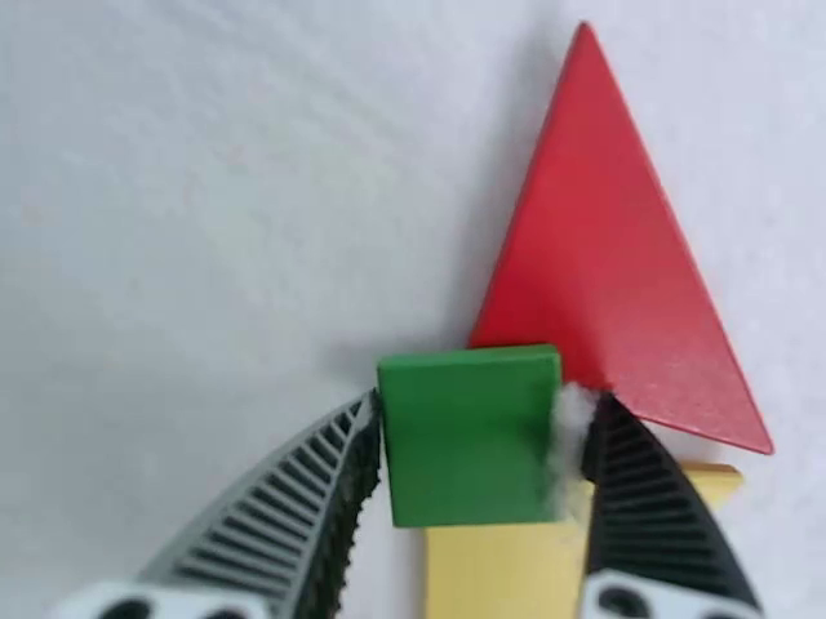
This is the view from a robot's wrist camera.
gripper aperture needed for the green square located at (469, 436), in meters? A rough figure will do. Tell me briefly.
Probably around 0.03 m.

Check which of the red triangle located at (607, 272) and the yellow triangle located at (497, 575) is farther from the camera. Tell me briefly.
The yellow triangle.

